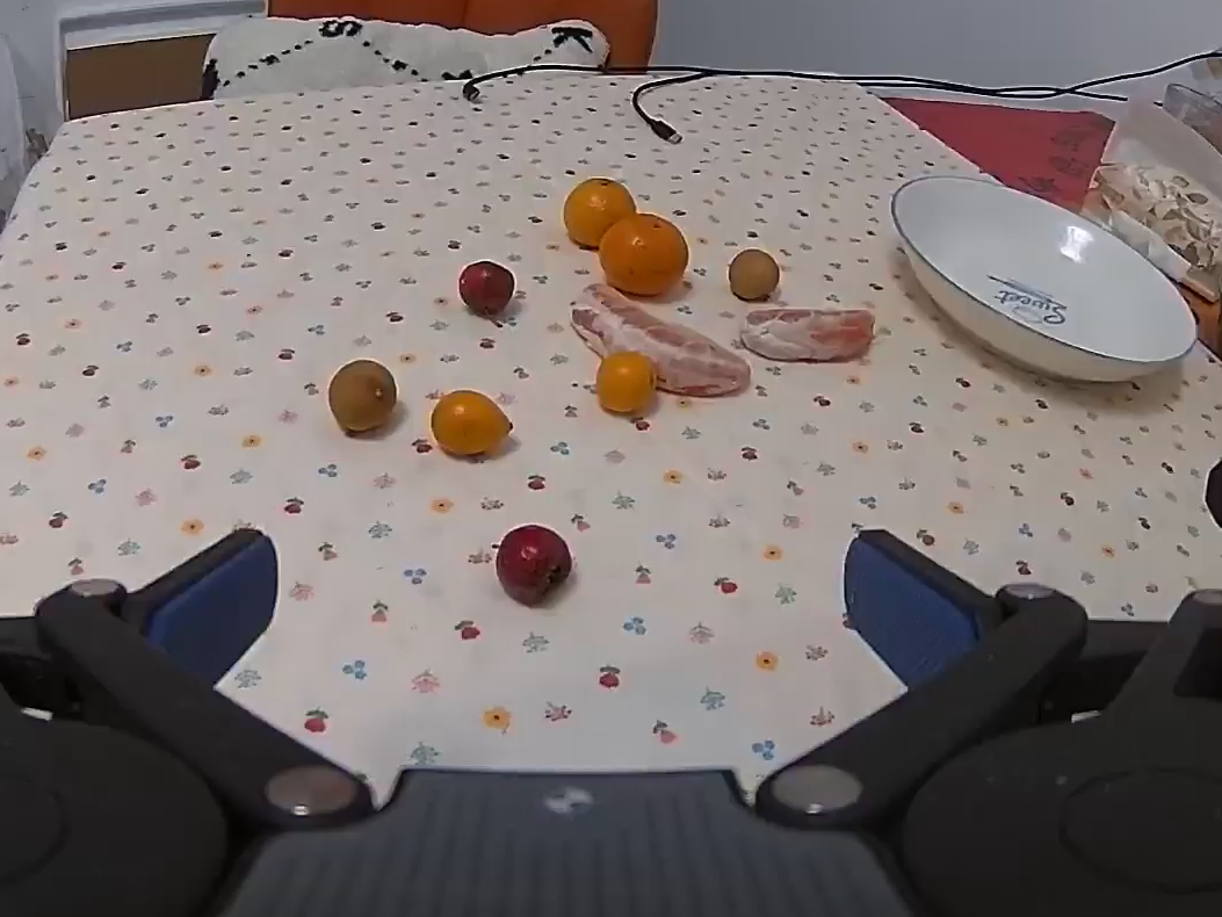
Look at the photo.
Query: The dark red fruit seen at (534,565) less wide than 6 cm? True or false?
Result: true
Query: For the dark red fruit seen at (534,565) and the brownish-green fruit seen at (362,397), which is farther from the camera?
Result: the brownish-green fruit
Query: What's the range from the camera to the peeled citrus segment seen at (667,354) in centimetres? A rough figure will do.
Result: roughly 37 cm
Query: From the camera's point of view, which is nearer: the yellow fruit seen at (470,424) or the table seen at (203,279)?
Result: the yellow fruit
